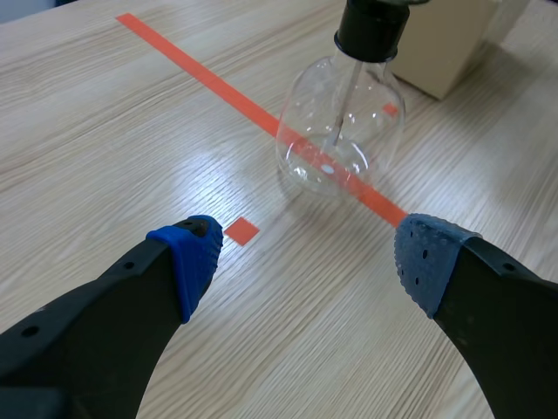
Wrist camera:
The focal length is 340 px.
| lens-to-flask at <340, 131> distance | 22.7 cm |
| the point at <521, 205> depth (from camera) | 30.0 cm |
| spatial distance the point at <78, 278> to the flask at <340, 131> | 20.2 cm |
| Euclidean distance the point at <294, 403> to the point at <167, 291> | 14.2 cm |
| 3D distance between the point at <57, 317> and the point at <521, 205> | 34.8 cm |
